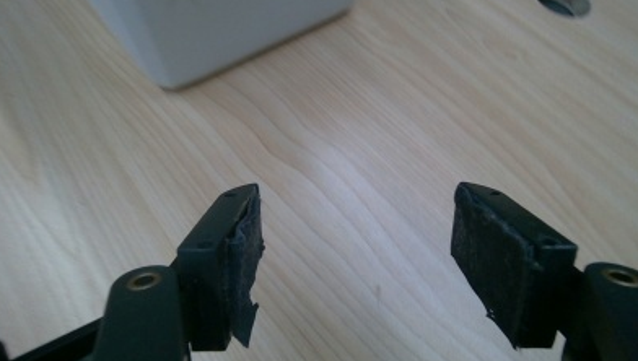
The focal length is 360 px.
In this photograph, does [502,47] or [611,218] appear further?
[502,47]

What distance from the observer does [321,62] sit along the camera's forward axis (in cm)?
23.8

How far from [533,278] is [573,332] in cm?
1.2

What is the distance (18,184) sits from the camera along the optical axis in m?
0.185

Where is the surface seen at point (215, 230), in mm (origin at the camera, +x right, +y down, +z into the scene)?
(-22, 11, 76)

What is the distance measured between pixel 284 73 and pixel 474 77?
132 mm

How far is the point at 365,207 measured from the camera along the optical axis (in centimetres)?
19.4

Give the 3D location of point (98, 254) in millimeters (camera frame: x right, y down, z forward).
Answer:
(-107, 36, 172)

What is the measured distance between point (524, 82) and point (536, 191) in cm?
8.7

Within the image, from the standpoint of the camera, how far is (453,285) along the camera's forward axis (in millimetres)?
178

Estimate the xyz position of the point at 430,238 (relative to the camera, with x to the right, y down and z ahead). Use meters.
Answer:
(0.060, 0.031, 0.189)

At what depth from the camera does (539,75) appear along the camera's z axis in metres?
0.250

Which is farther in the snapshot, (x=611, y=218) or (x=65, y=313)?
(x=611, y=218)

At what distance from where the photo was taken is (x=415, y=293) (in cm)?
17.5

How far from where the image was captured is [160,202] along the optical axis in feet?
0.610

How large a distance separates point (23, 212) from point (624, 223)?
328 mm

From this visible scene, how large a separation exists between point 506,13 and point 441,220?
0.195m

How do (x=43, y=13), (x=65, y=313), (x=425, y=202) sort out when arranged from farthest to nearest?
(x=43, y=13), (x=425, y=202), (x=65, y=313)

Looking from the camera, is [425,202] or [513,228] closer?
[513,228]

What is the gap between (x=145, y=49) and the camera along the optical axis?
0.595ft

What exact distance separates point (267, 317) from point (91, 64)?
190 millimetres

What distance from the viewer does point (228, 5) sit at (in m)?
0.189

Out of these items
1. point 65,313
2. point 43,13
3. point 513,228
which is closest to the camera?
point 513,228
